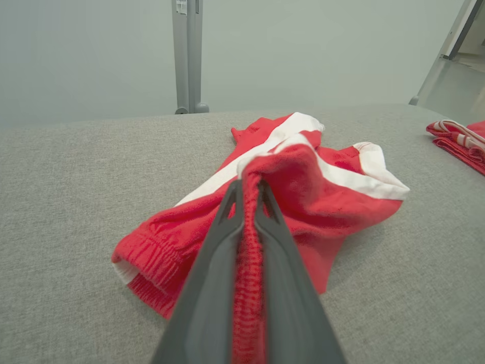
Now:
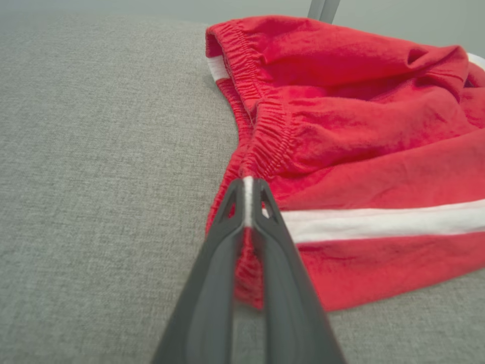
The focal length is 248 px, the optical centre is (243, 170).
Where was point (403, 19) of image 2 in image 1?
[257, 68]
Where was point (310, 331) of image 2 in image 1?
on the gripper
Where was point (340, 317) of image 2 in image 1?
out of view
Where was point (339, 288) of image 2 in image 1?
out of view
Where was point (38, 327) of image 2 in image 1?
out of view
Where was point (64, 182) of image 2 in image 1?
out of view
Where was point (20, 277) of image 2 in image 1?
out of view
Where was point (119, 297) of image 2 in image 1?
out of view
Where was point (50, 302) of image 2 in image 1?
out of view
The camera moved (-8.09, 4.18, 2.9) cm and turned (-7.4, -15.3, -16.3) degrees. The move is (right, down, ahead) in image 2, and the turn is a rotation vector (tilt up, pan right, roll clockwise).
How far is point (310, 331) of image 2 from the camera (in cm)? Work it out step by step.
In image 1: it moves with the camera, so can't triangulate
Depth by eye ≈ 5.3 cm
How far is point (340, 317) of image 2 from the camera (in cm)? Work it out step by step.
In image 1: out of view, so can't triangulate
Depth by eye ≈ 10.5 cm
